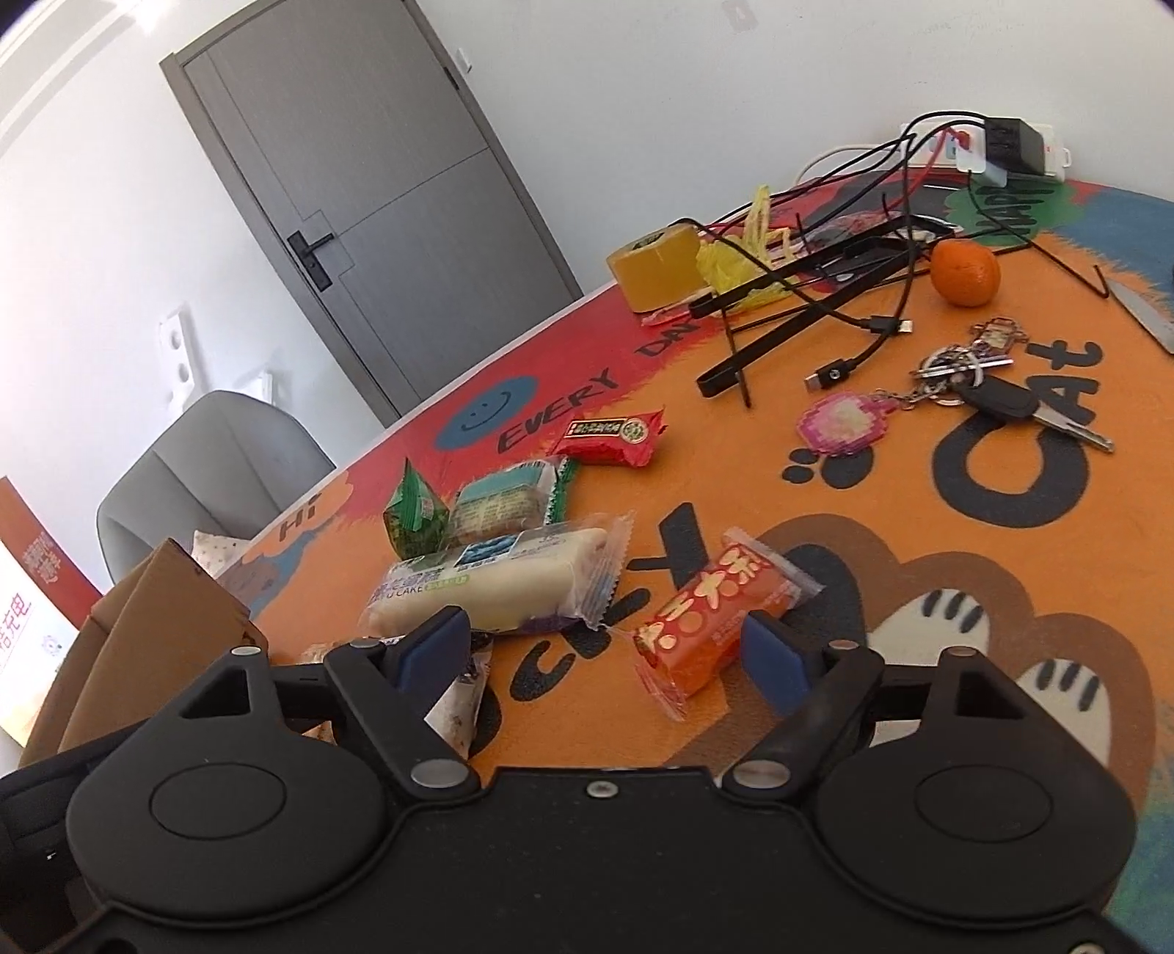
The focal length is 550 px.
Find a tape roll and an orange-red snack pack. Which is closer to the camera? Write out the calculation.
Tape roll: pixel (654, 269), depth: about 40.8 cm
Orange-red snack pack: pixel (605, 439), depth: about 27.5 cm
Compare the depths: 27.5 < 40.8
Answer: orange-red snack pack
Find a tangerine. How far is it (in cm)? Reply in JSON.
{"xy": [963, 269], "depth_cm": 23.0}
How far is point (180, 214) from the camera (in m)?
1.256
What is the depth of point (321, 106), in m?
1.328
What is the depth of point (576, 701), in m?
0.183
